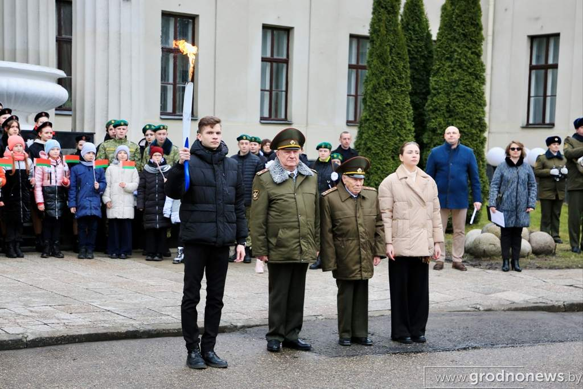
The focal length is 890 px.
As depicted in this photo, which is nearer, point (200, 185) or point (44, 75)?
point (200, 185)

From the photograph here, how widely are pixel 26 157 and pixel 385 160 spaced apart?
8.96 metres

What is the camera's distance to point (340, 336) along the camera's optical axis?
8.14m

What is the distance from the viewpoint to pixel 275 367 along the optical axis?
7168 millimetres

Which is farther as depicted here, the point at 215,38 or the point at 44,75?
the point at 215,38

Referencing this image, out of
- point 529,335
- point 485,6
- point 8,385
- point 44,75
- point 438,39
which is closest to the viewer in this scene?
point 8,385

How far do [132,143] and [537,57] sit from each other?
15513mm

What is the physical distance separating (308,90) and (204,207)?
16.9 m

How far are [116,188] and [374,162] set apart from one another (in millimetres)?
7633

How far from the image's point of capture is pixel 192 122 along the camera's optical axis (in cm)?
2097

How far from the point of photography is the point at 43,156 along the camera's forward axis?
12.4 meters

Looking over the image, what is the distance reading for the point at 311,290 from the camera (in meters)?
11.0

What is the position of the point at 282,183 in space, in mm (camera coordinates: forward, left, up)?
(7805, 78, 95)

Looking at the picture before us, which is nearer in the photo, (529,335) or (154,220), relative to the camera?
(529,335)

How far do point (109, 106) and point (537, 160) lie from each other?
841cm

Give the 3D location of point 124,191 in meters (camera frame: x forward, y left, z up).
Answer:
(12.85, 2.42, 0.05)

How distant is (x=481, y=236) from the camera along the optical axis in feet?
46.9

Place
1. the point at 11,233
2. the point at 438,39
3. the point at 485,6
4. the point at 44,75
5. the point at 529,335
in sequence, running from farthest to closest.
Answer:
the point at 485,6 > the point at 438,39 > the point at 44,75 > the point at 11,233 > the point at 529,335

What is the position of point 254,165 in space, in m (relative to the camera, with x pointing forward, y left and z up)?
(13.33, 0.55, 0.44)

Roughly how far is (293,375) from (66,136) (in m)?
9.63

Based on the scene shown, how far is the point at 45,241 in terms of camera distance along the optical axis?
40.9 ft

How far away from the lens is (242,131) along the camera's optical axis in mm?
22297

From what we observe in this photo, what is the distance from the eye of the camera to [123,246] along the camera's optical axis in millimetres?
12969
